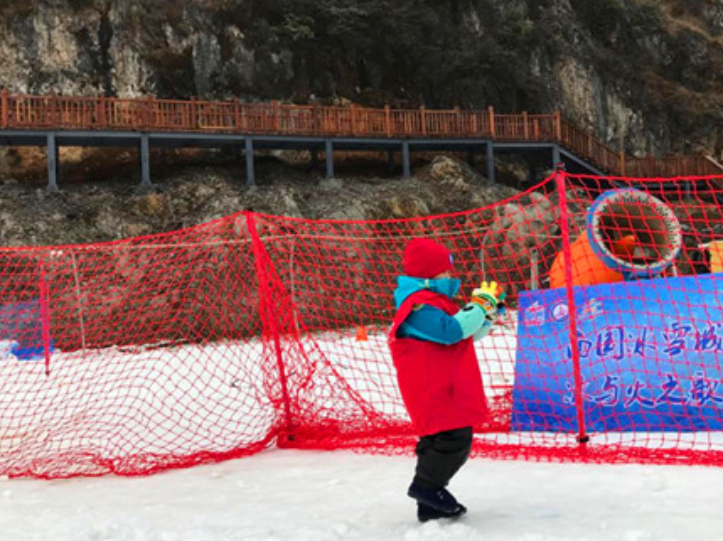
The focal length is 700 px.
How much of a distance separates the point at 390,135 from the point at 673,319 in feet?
53.5

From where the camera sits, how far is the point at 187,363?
9.21 meters

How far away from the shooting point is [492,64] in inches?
985

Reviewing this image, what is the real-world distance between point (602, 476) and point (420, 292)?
1.54 metres

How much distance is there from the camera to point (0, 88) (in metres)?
20.7

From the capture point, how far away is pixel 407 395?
310 centimetres

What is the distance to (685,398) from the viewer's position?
15.0 feet

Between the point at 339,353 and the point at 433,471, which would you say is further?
the point at 339,353

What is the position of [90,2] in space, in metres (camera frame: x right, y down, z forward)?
(-8.53, -8.45, 22.09)

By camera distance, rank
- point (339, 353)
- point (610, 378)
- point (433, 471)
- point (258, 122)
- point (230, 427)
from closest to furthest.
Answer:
point (433, 471) < point (610, 378) < point (230, 427) < point (339, 353) < point (258, 122)

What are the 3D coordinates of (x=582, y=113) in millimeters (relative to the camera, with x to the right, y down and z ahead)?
(8675, -6153, 26686)

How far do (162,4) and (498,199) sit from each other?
1288 centimetres

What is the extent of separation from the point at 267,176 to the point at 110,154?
179 inches

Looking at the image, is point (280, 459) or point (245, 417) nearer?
point (280, 459)

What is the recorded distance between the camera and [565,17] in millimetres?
27455

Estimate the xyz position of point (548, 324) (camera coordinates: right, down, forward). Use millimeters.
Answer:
(1387, 398, 5130)

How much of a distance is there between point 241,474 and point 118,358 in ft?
19.7

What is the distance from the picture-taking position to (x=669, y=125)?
28091mm

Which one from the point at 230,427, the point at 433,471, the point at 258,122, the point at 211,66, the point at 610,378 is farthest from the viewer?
the point at 211,66

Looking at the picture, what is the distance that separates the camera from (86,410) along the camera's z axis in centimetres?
699

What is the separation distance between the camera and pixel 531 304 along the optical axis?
5.31 metres

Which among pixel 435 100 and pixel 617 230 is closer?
pixel 617 230

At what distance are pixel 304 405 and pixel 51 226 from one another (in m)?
13.7
